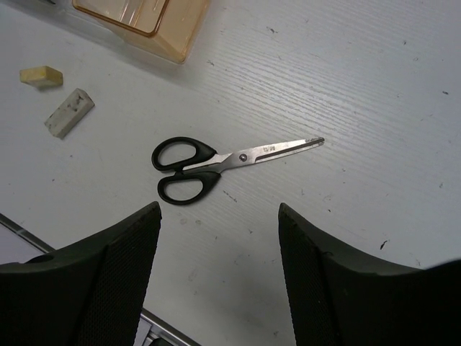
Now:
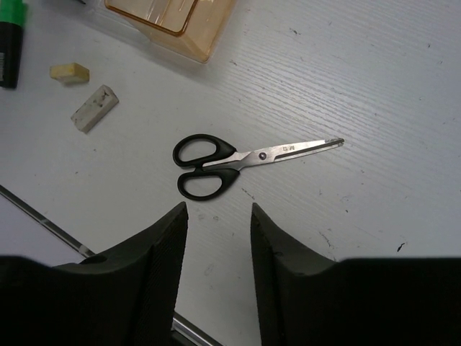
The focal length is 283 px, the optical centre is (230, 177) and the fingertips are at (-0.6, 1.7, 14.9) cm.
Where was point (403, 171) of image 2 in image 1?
[384, 168]
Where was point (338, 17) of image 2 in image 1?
[315, 15]
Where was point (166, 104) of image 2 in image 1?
[144, 106]
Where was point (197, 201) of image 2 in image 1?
[179, 205]
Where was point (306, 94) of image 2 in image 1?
[285, 93]
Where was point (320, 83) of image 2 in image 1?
[299, 82]
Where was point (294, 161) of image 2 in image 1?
[276, 161]
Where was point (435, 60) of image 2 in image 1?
[411, 57]
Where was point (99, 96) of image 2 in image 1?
[73, 101]
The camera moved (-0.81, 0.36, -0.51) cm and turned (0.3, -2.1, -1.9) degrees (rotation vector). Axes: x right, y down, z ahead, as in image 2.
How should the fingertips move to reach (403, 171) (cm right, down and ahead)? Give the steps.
Match in image 1: (384, 168)
Lens distortion: small
Without the rotation = (384, 168) rotated by (-0.3, 2.1, 1.9) degrees = (398, 175)
Parallax in x = 398 − 403 = -5 px, too small to triangulate
Depth ≈ 23.2 cm
Right of the camera ≈ 14.4 cm
Down from the camera ≈ -0.5 cm
From the fingertips = (right, down, depth) − fingertips = (14.4, -0.5, 23.2) − (-0.6, 1.7, 14.9) = (15.0, -2.2, 8.3) cm
Between the fingers? no
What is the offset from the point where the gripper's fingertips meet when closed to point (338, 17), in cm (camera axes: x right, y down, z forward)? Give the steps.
Match in image 1: (315, 15)
Lens distortion: small
Without the rotation = (315, 15) rotated by (-0.3, 2.1, 1.9) degrees = (332, 18)
Parallax in x = 332 − 338 = -6 px, too small to triangulate
Depth ≈ 24.6 cm
Right of the camera ≈ 9.5 cm
Down from the camera ≈ -14.1 cm
From the fingertips = (right, down, depth) − fingertips = (9.5, -14.1, 24.6) − (-0.6, 1.7, 14.9) = (10.1, -15.8, 9.7) cm
Between the fingers? no
